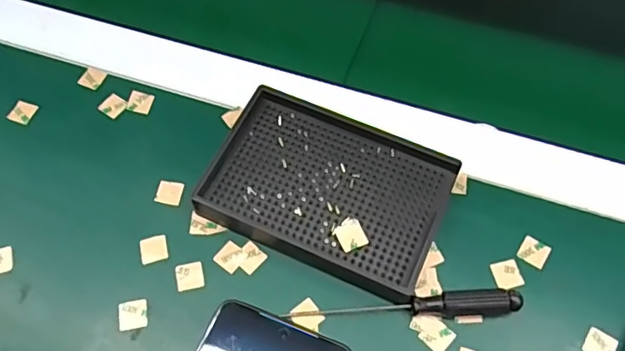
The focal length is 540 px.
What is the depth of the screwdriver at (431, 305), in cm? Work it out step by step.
Edges: (279, 316), (522, 306)
True size across the line of sight ≈ 13.3 cm
Size in the image = √((522 − 279)² + (316 − 306)²) = 243 px
Depth = focal length × true size / size in the image = 540 × 13.3 / 243 = 29.6 cm
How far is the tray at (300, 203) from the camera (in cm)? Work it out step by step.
Edges: (219, 151), (433, 234)
True size across the line of sight ≈ 14.0 cm
Size in the image = √((433 − 219)² + (234 − 151)²) = 230 px
Depth = focal length × true size / size in the image = 540 × 14.0 / 230 = 32.9 cm
